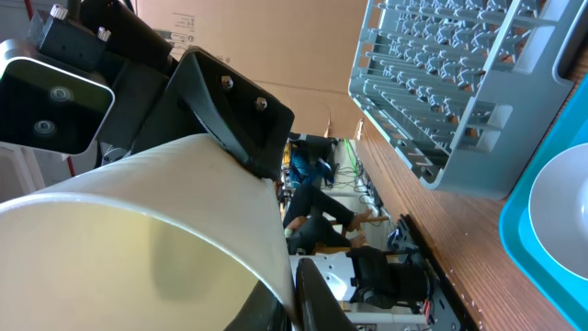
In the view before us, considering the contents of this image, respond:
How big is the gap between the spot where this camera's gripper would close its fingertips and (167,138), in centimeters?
10.8

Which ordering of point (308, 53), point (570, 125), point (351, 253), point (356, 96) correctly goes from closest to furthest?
point (570, 125)
point (351, 253)
point (356, 96)
point (308, 53)

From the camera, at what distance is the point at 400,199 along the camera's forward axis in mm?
677

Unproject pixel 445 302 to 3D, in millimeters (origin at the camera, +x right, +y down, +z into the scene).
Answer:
(241, 217, 463)

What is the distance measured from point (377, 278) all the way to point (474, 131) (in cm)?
26.1

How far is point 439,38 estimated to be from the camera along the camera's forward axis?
54.1 centimetres

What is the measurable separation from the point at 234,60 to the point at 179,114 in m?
0.729

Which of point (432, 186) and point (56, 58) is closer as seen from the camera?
point (56, 58)

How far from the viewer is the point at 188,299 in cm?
10.7

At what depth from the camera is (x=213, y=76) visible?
0.429 ft

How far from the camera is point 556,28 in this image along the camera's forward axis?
298 millimetres

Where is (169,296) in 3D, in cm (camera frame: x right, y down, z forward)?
(-4.3, 4.7, 10.6)

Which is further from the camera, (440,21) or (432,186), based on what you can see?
(440,21)

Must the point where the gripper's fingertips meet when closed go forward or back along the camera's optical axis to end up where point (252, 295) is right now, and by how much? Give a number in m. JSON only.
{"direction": "back", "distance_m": 0.026}

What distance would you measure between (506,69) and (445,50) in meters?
0.225

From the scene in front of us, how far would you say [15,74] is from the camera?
124 millimetres

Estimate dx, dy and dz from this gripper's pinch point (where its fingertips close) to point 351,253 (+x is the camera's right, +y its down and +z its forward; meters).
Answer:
(0.099, 0.112, 0.396)

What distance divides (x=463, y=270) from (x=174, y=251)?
0.484 m

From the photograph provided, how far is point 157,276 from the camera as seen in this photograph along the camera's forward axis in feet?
0.353

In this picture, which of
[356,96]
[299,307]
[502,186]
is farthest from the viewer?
[356,96]

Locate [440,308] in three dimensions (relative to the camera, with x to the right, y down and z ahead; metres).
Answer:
(0.239, 0.231, 0.474)

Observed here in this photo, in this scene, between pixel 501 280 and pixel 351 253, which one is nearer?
pixel 501 280

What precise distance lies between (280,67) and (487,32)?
528 millimetres

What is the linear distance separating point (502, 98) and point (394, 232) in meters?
0.376

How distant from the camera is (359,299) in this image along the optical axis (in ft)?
1.571

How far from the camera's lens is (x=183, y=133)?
163 millimetres

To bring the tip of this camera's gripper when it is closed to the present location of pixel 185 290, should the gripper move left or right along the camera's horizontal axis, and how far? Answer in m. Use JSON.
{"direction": "left", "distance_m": 0.039}
